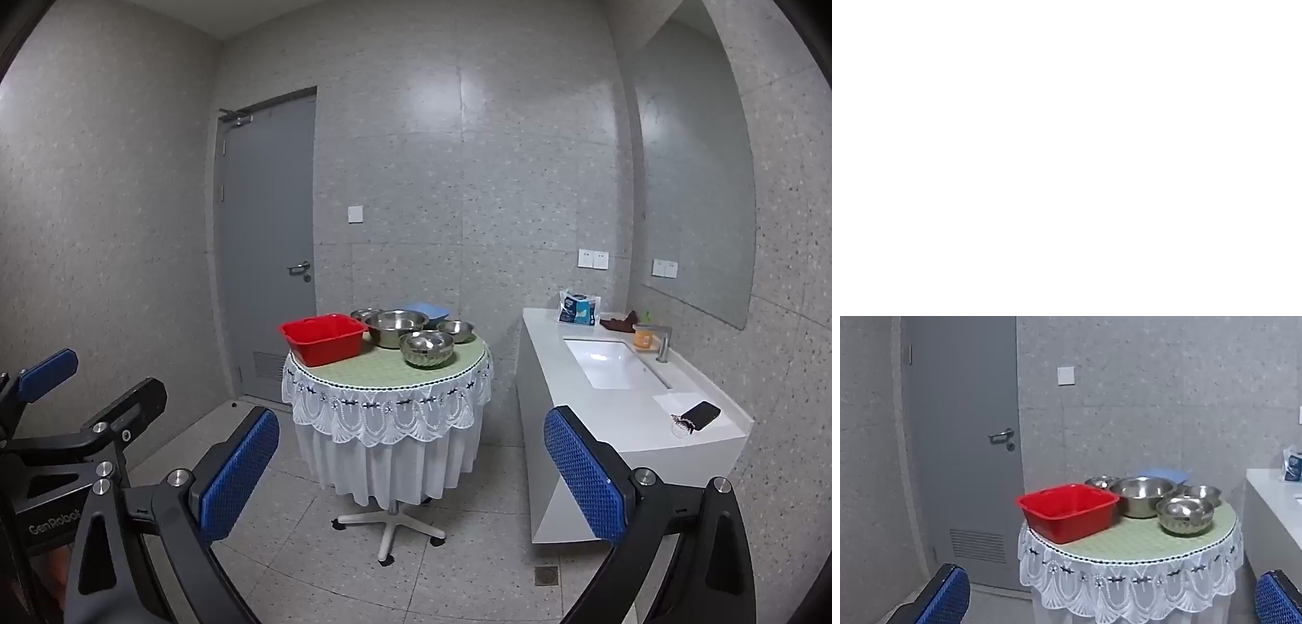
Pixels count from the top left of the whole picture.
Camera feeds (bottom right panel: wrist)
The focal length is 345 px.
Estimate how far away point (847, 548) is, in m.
1.488
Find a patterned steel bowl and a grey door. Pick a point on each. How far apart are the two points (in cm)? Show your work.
Patterned steel bowl: at (1185, 515), depth ~ 82.2 cm
Grey door: at (963, 417), depth ~ 187.9 cm
Gap in the image plane ~ 112.5 cm
Depth gap = 187.9 - 82.2 = 105.7 cm
Straight-line distance = sqrt(gap in the image plane**2 + depth gap**2) = sqrt(112.5**2 + 105.7**2) = 154.4 cm
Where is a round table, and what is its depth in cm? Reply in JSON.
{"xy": [1110, 546], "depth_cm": 78.9}
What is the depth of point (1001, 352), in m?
1.738
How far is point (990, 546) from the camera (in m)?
2.055
